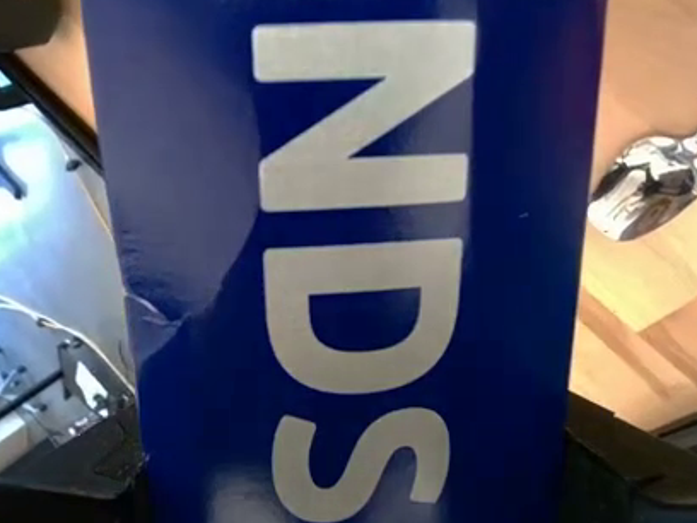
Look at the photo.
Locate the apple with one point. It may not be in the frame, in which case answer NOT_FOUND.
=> NOT_FOUND
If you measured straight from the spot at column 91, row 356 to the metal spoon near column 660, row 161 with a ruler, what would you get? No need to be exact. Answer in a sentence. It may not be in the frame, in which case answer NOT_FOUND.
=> I'd say 317 cm.
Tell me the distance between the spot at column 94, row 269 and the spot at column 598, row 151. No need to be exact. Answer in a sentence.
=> It's about 271 cm.
